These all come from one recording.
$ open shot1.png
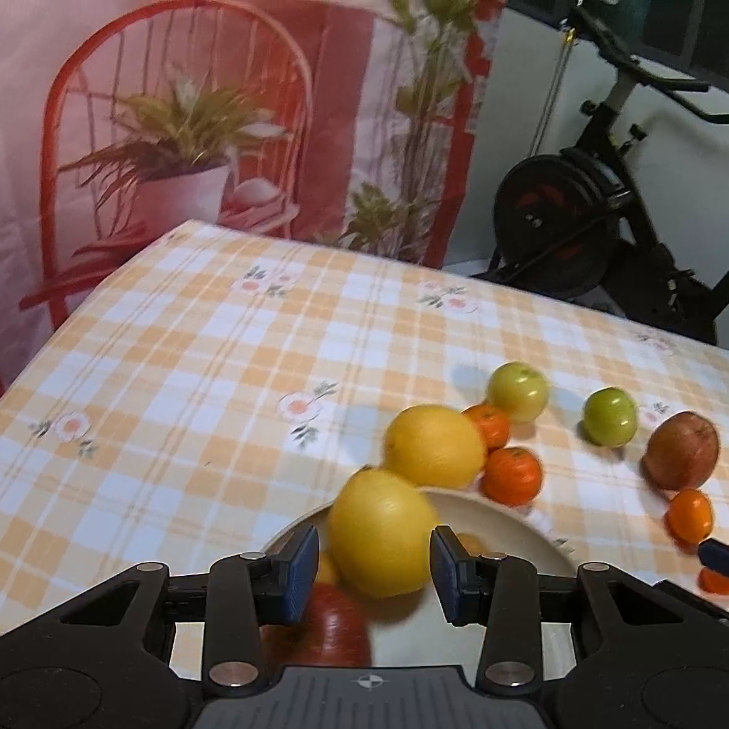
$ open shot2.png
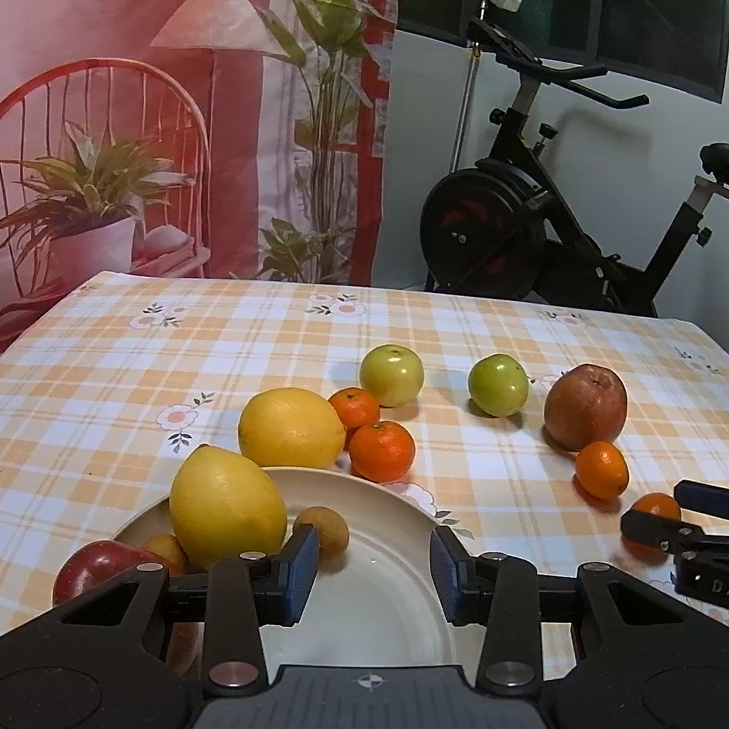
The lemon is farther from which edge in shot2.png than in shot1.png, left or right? right
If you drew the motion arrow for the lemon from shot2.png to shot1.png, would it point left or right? right
